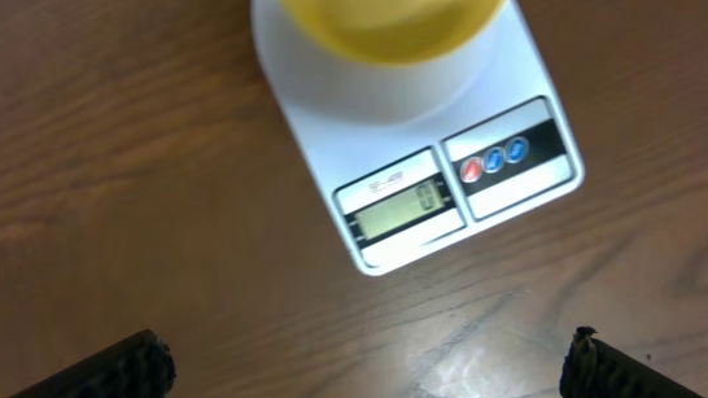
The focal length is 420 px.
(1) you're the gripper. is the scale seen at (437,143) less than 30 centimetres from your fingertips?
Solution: Yes.
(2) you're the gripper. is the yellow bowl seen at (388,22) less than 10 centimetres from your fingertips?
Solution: No.
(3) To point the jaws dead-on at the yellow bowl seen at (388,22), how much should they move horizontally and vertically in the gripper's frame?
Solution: Right by 1.0 centimetres; up by 6.5 centimetres.
